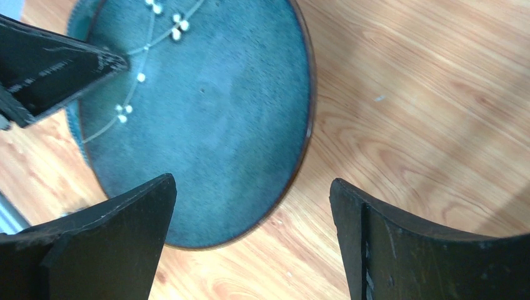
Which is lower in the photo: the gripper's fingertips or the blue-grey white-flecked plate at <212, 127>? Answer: the gripper's fingertips
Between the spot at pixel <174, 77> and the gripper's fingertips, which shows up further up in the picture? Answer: the spot at pixel <174, 77>
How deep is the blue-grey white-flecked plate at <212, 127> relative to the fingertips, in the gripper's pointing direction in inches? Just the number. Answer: 2.1
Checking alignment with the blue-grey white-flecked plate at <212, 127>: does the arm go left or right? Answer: left
